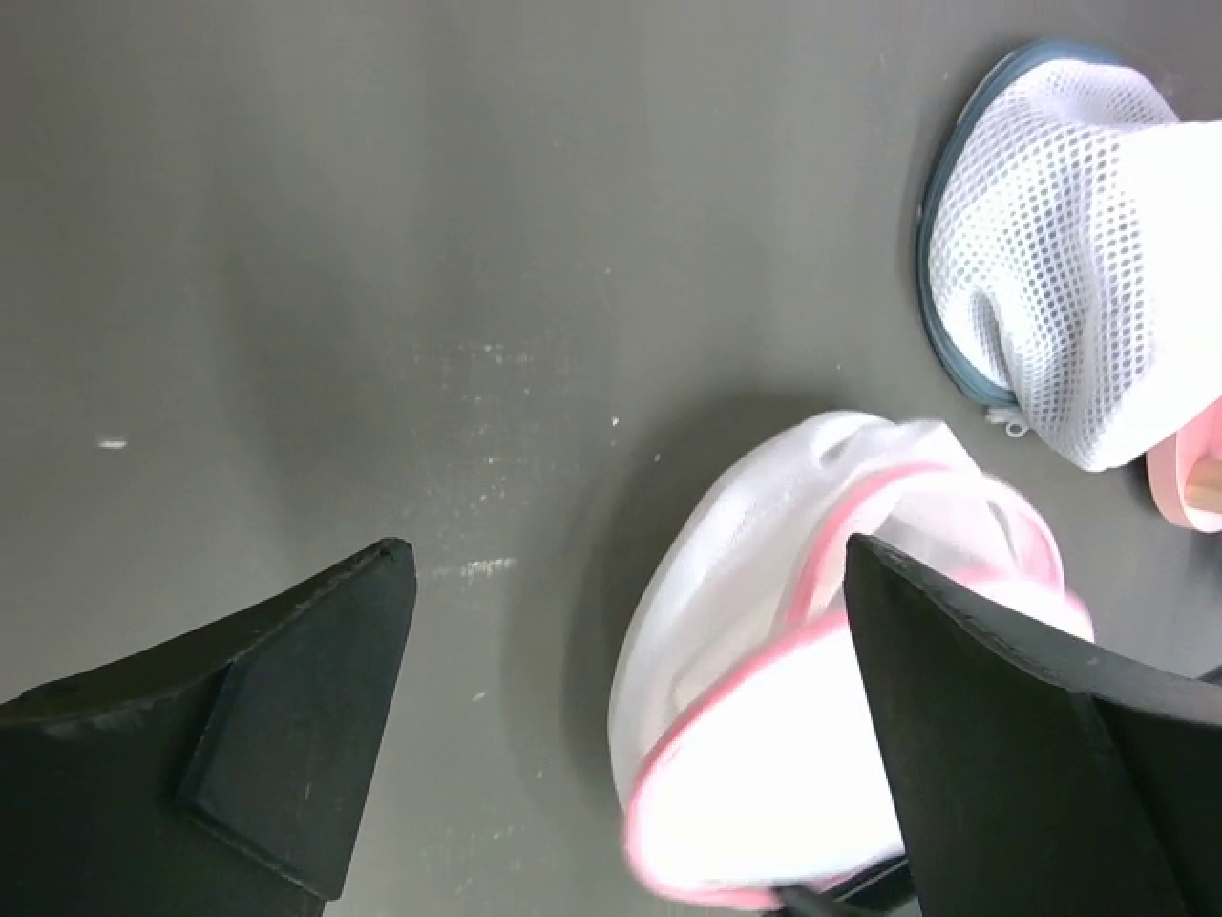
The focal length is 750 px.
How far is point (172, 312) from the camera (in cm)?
16.2
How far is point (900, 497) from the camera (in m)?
0.22
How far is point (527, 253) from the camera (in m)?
0.20
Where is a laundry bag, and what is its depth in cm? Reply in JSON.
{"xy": [753, 791], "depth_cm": 21.6}
